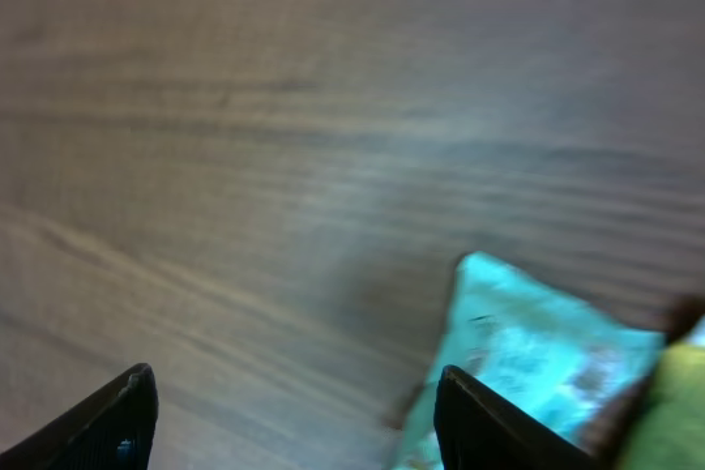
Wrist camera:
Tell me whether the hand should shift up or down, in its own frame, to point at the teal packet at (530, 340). down
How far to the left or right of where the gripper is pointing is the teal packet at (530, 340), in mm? right: 103
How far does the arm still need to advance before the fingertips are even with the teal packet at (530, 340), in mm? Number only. 76
